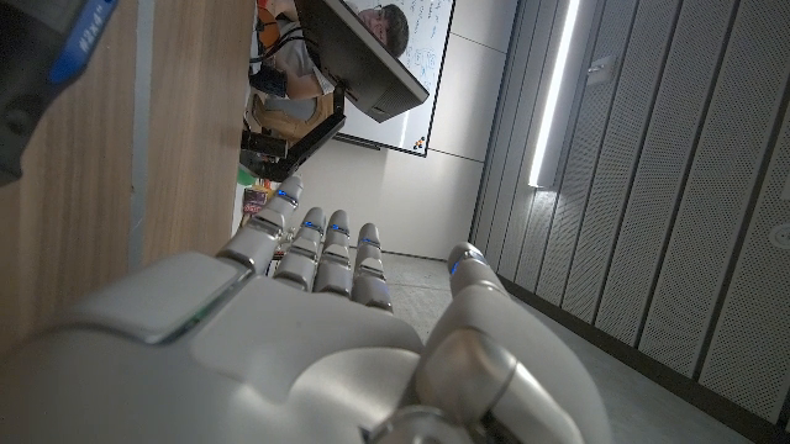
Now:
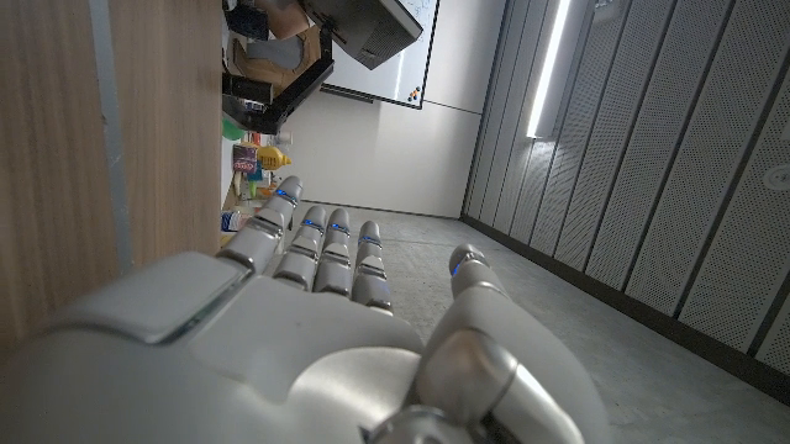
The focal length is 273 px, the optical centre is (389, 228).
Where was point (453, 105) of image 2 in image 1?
[457, 153]
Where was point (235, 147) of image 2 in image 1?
[246, 191]
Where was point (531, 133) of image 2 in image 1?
[533, 183]
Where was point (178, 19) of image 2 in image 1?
[208, 90]
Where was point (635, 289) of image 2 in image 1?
[648, 346]
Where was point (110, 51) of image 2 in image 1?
[145, 126]
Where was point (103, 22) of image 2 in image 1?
[142, 103]
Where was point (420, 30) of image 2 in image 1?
[426, 94]
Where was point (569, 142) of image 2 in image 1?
[571, 192]
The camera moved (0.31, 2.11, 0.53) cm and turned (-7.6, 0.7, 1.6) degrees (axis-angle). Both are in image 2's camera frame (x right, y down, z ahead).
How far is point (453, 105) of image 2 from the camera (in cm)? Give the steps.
Same point in image 1: (457, 153)
Lens distortion: small, but non-square pixels can throw off triangulation
Depth ≈ 225.2 cm
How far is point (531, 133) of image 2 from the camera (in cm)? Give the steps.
Same point in image 1: (533, 183)
Lens distortion: small
With the camera's turn undone = (533, 183) rotated by (7.6, -0.7, -1.6) degrees = (531, 141)
Disparity in y = 141 - 133 = 8 px, too small to triangulate
Depth ≈ 171.0 cm
